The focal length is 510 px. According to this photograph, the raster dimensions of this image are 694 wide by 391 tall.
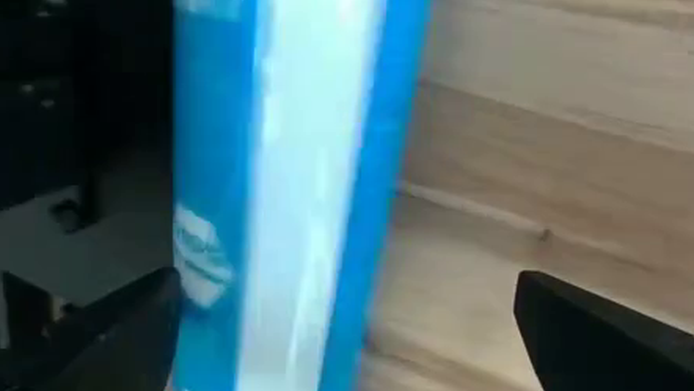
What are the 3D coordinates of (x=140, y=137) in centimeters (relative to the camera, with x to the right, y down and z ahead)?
(-5.5, -1.5, 13.2)

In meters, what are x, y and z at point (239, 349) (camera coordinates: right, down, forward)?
(-0.023, 0.032, 0.105)

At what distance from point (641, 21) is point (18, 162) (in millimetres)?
134

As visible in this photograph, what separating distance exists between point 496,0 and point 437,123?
1.13 inches

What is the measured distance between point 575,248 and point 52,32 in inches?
5.36

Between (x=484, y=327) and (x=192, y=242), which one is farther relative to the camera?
(x=484, y=327)

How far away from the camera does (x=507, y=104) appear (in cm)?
11.4

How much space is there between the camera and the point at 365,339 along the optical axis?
15.0 centimetres

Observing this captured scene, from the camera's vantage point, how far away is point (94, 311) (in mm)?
79

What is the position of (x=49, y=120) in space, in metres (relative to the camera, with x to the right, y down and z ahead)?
(-0.071, -0.018, 0.116)

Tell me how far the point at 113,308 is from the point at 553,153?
0.094m

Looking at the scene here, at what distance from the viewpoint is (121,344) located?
75mm

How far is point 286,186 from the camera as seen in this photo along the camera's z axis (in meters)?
0.095

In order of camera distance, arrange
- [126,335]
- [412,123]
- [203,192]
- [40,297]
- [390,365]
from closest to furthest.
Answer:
1. [126,335]
2. [203,192]
3. [412,123]
4. [390,365]
5. [40,297]

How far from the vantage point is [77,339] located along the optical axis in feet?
0.224

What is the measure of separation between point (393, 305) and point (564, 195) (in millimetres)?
54

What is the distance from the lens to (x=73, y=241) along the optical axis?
0.154 meters

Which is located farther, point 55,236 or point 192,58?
point 55,236

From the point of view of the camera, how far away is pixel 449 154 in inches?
4.83

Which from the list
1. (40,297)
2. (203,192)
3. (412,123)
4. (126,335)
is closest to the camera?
(126,335)

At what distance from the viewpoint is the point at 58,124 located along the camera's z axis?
0.120 m

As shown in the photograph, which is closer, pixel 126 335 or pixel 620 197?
pixel 126 335

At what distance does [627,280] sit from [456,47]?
6.5cm
